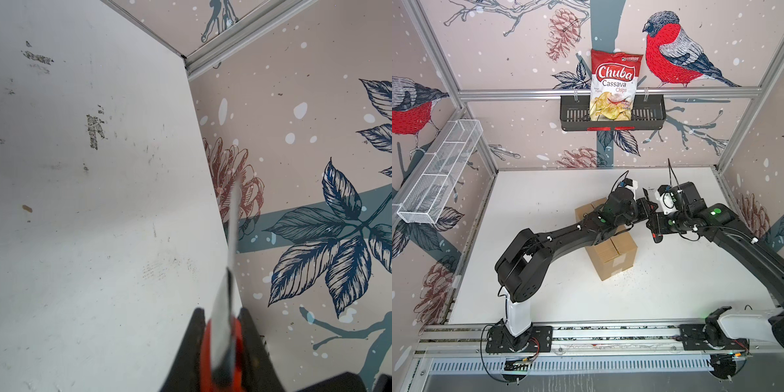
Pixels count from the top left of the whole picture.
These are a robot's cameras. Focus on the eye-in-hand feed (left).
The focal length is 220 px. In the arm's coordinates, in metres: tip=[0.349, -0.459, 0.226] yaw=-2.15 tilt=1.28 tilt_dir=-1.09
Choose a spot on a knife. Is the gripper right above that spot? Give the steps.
Knife: at (224, 306)
Where the gripper would land: (5, 325)
Error right in the image ≈ -0.004 m
Error up in the image ≈ 0.003 m
Image right, in the arm's axes = (cos(yaw), sin(yaw)) = (cos(-2.15), sin(-2.15)) = (-0.547, -0.837)
Image up, in the arm's axes = (-sin(yaw), cos(yaw)) = (0.837, -0.547)
Move = error right × image right + error up × image up = -0.004 × (-0.547, -0.837) + 0.003 × (0.837, -0.547) = (0.005, 0.002) m
New position = tip + move = (0.349, -0.459) + (0.005, 0.002) = (0.354, -0.457) m
Length of the move = √(0.005² + 0.002²) = 0.005 m
Lined up (within 0.02 m)? 0.005 < 0.02, so yes
